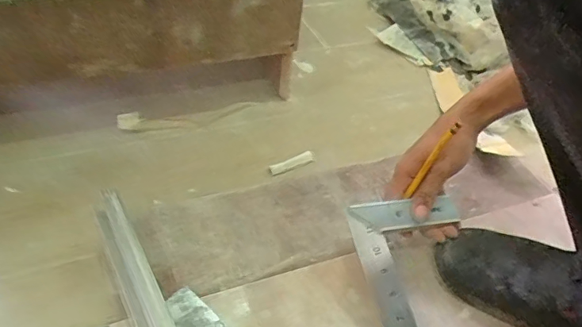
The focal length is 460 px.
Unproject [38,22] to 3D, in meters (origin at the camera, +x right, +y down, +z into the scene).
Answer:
(-0.320, -0.179, 0.587)

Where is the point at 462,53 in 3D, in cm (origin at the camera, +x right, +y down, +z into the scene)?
(38.4, -24.5, 103.4)

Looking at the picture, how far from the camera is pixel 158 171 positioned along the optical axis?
709 mm

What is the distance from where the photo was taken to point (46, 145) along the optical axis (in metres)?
0.715

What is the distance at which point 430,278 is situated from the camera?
1.771 ft

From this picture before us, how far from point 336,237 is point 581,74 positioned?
15.18 inches

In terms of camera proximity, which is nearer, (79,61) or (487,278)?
(487,278)

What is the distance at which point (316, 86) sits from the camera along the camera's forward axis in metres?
0.901

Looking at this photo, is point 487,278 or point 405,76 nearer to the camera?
point 487,278

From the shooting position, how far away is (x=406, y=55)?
3.406 ft

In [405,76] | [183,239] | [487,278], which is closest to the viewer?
[487,278]

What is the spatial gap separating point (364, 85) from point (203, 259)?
541 millimetres

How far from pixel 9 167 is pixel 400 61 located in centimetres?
77.1

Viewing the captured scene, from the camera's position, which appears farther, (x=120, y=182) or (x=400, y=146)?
(x=400, y=146)

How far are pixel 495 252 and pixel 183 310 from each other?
13.96 inches

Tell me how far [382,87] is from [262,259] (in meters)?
0.519

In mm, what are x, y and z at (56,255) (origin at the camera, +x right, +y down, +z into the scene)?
(-295, 116, 582)

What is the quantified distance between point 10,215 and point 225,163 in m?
0.301

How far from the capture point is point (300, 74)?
3.247 ft

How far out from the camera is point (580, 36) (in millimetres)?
224

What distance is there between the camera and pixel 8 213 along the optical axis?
0.621 meters

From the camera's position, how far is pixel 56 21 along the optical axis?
1.953ft

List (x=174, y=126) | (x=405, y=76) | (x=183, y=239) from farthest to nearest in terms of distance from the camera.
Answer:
1. (x=405, y=76)
2. (x=174, y=126)
3. (x=183, y=239)
